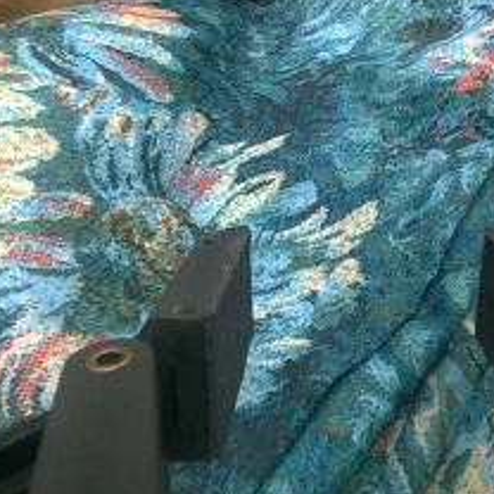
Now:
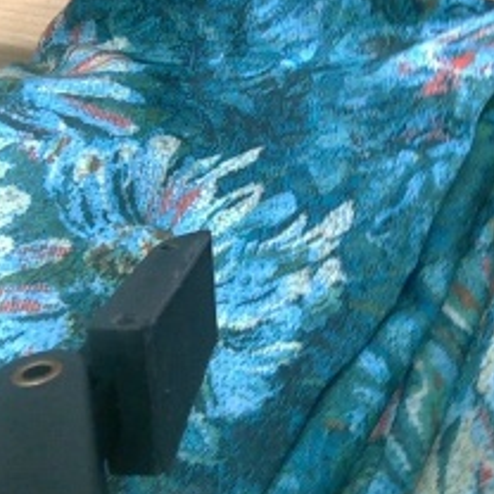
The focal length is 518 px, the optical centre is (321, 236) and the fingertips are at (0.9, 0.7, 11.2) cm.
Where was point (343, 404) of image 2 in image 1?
[346, 411]
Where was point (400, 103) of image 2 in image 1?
[432, 98]
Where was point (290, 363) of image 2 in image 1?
[298, 359]
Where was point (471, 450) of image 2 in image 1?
[479, 489]
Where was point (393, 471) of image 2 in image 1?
[392, 493]
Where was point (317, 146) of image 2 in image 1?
[344, 137]
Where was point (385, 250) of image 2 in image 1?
[407, 255]
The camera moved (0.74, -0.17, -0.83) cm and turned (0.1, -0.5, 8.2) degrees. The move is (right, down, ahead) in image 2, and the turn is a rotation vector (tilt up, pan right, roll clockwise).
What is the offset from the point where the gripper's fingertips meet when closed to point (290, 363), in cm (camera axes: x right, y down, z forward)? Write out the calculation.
Same point in image 1: (298, 359)
Lens distortion: small
Without the rotation = (298, 359) rotated by (-0.1, 0.5, -8.2) degrees = (320, 362)
Shift in x = 320 - 290 = 30 px
Pixels from centre = 320 - 321 = -1 px
Depth = (focal length · move right - pixels from centre · move ahead) / shift = (518 · 0.74 - (-1) · (-0.83)) / 30 = (383.32 - 0.83) / 30 = 382.49 / 30 = 12.7 cm
Right of the camera = (x - centre x) · depth / focal length = (290 - 321) · 12.7 / 518 = -0.8 cm
Down from the camera = (y - centre y) · depth / focal length = (363 - 236) · 12.7 / 518 = 3.1 cm
From the fingertips = (right, down, depth) - fingertips = (-0.8, 3.1, 12.7) - (0.9, 0.7, 11.2) = (-1.7, 2.4, 1.5) cm
Would the fingertips close on that exact spot? no
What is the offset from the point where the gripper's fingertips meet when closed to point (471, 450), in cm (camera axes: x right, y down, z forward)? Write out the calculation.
Same point in image 1: (479, 489)
Lens distortion: small
Without the rotation = (479, 489) rotated by (-0.1, 0.5, -8.2) degrees = (519, 465)
Shift in x = 519 - 471 = 48 px
Pixels from centre = 519 - 321 = 198 px
Depth = (focal length · move right - pixels from centre · move ahead) / shift = (518 · 0.74 - 198 · (-0.83)) / 48 = (383.32 - (-164.34)) / 48 = 547.66 / 48 = 11.4 cm
Right of the camera = (x - centre x) · depth / focal length = (471 - 321) · 11.4 / 518 = 3.3 cm
Down from the camera = (y - centre y) · depth / focal length = (450 - 236) · 11.4 / 518 = 4.7 cm
From the fingertips = (right, down, depth) - fingertips = (3.3, 4.7, 11.4) - (0.9, 0.7, 11.2) = (2.4, 4.0, 0.2) cm
Would the fingertips close on that exact spot? no
